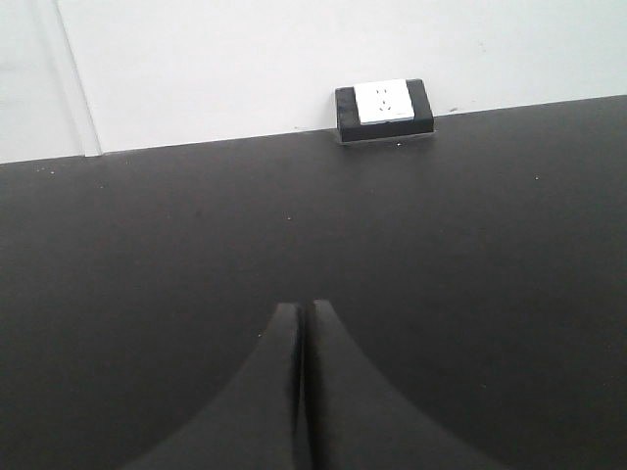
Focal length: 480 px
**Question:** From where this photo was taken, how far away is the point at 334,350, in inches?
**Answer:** Approximately 3.6 in

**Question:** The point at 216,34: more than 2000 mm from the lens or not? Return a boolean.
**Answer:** False

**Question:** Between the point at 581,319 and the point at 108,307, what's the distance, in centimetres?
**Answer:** Approximately 37.7 cm

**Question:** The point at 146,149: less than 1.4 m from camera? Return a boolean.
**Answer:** True

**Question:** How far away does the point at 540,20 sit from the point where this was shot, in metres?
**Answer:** Approximately 0.784 m

